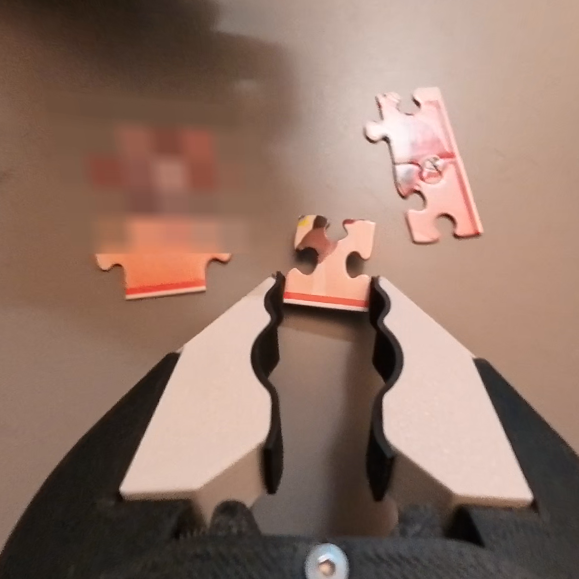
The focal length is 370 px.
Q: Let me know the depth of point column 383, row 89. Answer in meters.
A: The depth is 0.188 meters.
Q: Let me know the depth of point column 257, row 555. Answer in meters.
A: The depth is 0.050 meters.
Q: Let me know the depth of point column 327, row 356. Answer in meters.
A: The depth is 0.150 meters.
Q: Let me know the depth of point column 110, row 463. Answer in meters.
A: The depth is 0.069 meters.
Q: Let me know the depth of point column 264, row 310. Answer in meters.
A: The depth is 0.111 meters.
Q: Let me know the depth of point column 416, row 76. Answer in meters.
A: The depth is 0.190 meters.
